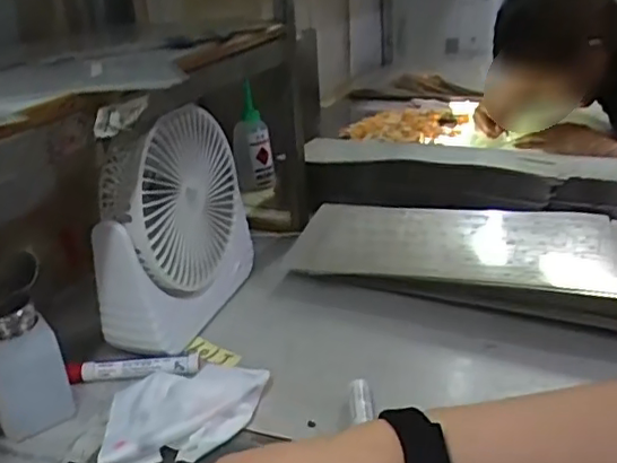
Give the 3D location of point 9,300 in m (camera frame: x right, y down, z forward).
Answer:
(-0.219, 0.051, 0.478)

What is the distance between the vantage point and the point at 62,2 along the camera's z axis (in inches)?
30.01

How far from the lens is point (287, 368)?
0.570 meters

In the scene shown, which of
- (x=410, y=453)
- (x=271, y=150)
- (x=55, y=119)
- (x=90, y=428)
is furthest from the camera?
(x=271, y=150)

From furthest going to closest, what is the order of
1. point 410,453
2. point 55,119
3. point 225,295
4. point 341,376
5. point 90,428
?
1. point 225,295
2. point 341,376
3. point 90,428
4. point 55,119
5. point 410,453

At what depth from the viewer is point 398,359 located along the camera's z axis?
578 mm

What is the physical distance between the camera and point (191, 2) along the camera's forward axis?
2.834 feet

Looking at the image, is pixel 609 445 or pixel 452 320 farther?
pixel 452 320

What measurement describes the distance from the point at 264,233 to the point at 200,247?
22.2 cm

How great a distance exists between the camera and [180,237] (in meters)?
0.572

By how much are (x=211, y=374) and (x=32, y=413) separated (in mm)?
138

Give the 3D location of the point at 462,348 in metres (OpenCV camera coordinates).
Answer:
(0.134, 0.102, 0.568)

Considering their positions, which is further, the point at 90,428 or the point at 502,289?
the point at 502,289

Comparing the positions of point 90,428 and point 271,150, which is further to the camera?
point 271,150

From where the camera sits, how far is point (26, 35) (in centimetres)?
76.5

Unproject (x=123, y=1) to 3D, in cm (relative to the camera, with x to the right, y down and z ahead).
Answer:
(-21.9, -27.2, 77.3)

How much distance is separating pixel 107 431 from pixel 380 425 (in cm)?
23.5

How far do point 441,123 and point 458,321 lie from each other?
87.9 cm

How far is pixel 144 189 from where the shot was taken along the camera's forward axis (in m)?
0.531

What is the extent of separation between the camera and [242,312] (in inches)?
25.23

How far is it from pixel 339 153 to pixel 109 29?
33.3 cm

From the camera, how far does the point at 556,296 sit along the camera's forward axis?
55.5 centimetres

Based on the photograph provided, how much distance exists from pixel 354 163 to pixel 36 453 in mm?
546
